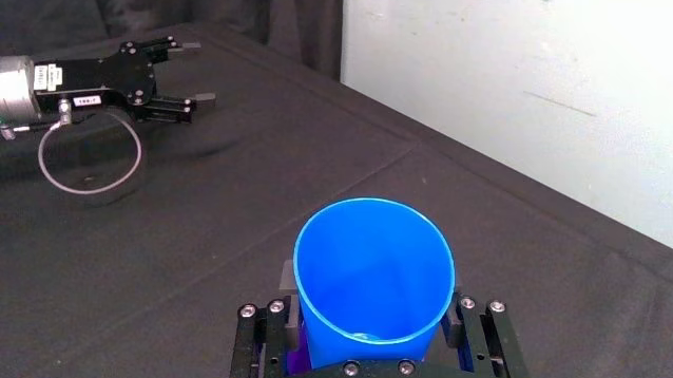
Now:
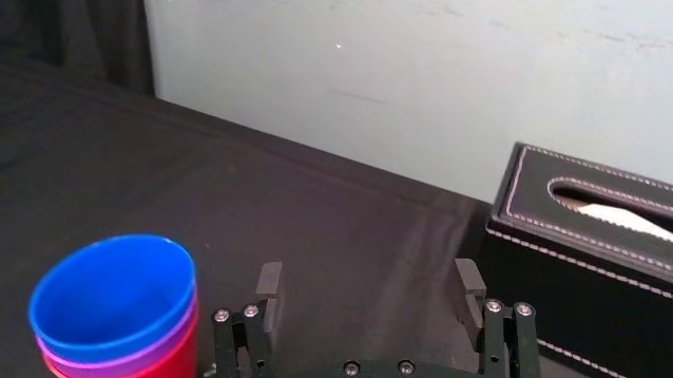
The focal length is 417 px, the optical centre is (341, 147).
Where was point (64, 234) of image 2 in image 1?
[274, 226]
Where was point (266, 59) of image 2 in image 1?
[457, 50]
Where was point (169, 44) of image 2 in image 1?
[359, 26]
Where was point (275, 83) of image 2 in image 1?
[462, 77]
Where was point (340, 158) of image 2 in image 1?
[542, 187]
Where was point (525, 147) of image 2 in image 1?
out of view
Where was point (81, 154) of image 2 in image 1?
[287, 143]
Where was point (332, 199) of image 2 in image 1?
[533, 238]
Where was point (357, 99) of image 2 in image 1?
[556, 106]
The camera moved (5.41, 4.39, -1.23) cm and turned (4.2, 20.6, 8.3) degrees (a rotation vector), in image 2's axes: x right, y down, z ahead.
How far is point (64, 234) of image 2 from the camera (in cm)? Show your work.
In image 1: (274, 226)
Lens distortion: small
With the camera's turn undone = (274, 226) rotated by (-4.2, -20.6, -8.3) degrees = (118, 293)
Shift in y = 293 − 234 = 59 px
Pixels from centre = 293 − 147 = 146 px
Depth = (focal length × move down − pixels from centre × move ahead) ÷ shift = (417 × 4.39 − 146 × (-1.23)) ÷ 59 = (1830.63 − (-179.58)) ÷ 59 = 2010.21 ÷ 59 = 34.1 cm
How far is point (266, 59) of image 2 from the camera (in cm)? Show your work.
In image 1: (457, 50)
Lens distortion: small
With the camera's turn undone = (457, 50) rotated by (-4.2, -20.6, -8.3) degrees = (292, 80)
Shift in x = 292 − 266 = 26 px
Pixels from centre = 292 − 341 = -49 px
Depth = (focal length × move right − pixels from centre × move ahead) ÷ shift = (417 × 5.41 − (-49) × (-1.23)) ÷ 26 = (2255.97 − 60.27) ÷ 26 = 2195.7 ÷ 26 = 84.4 cm
